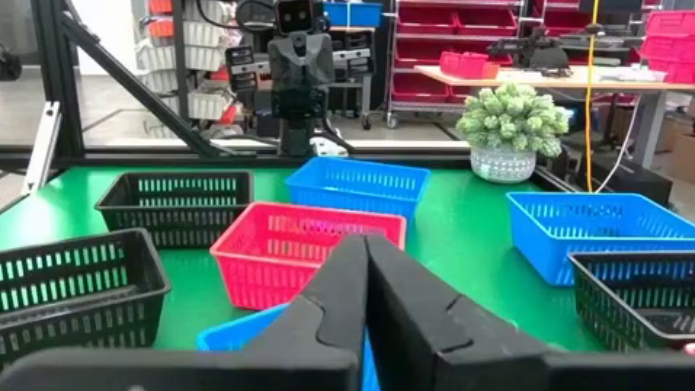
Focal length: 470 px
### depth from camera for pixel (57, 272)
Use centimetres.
36.9 centimetres

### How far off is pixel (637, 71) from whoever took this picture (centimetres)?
267.4 centimetres

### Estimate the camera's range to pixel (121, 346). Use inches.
12.6 inches

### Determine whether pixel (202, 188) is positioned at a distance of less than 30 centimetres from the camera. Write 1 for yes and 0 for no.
0

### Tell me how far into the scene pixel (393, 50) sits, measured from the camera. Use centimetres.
417.0 centimetres

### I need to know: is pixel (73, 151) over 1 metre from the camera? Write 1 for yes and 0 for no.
0

